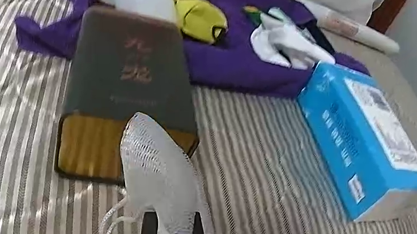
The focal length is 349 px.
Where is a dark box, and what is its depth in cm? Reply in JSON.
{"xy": [127, 92], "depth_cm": 19.8}
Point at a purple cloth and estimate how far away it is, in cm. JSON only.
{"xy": [232, 57], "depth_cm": 31.3}
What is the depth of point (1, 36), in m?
0.290
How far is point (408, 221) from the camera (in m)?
0.301
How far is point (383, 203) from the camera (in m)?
0.249
